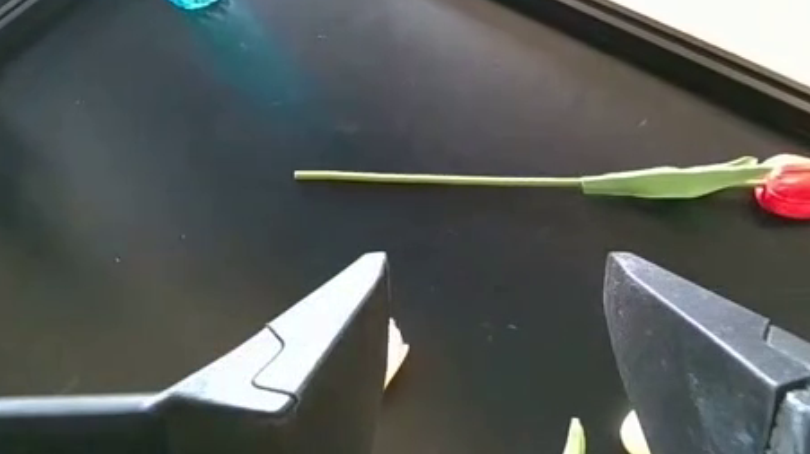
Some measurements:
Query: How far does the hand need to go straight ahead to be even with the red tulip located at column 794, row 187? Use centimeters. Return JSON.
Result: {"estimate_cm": 21.3}
